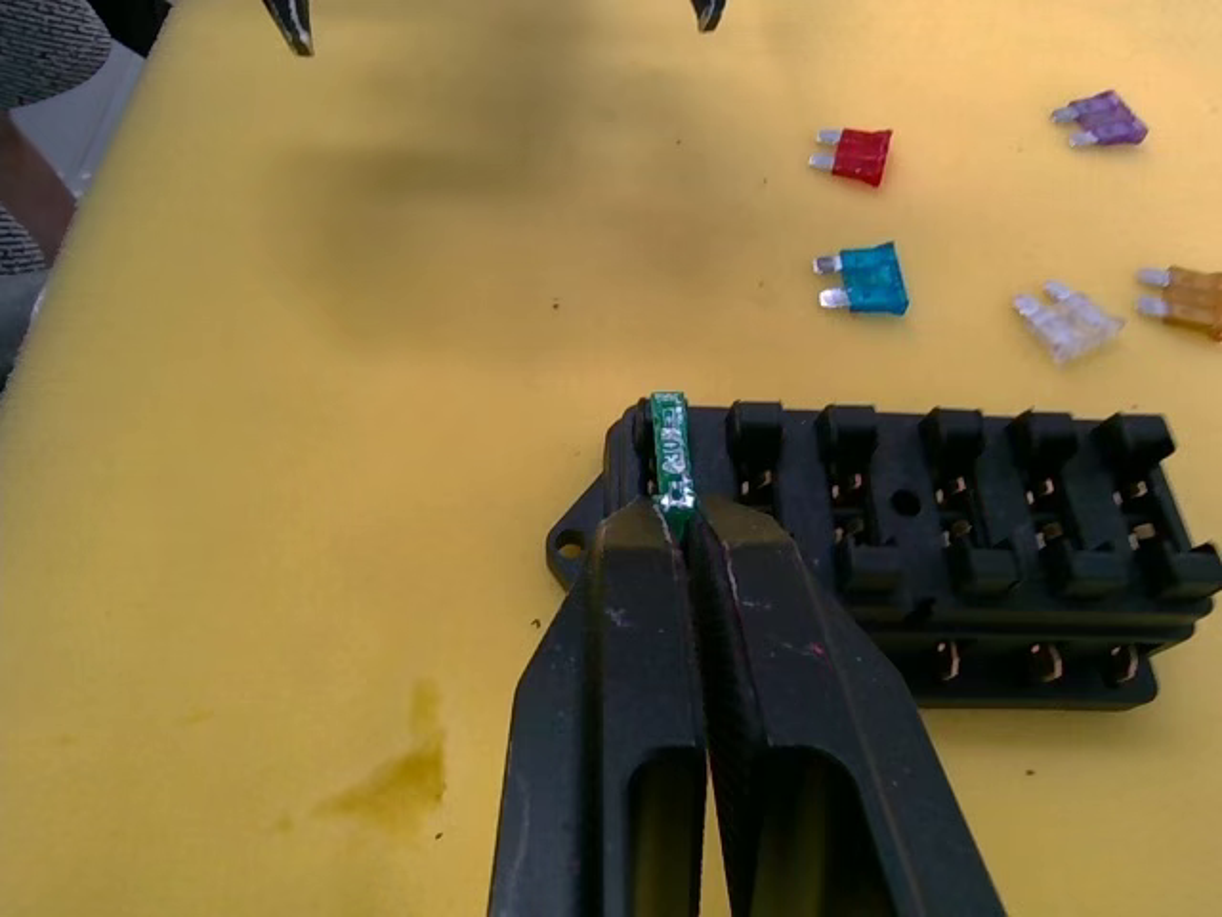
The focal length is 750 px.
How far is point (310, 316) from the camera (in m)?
0.17
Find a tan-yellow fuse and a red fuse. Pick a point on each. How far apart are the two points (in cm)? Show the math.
Tan-yellow fuse: at (1190, 300), depth ≈ 18.3 cm
Red fuse: at (860, 157), depth ≈ 20.1 cm
Offset in the image plane ≈ 8.7 cm
Depth offset = 20.1 - 18.3 = 1.8 cm
Total distance = sqrt(offset in the image plane^2 + depth offset^2) = sqrt(8.7^2 + 1.8^2) = 8.9 cm
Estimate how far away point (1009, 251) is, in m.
0.19
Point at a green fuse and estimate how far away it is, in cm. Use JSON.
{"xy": [669, 405], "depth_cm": 11.4}
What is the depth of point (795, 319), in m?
0.18
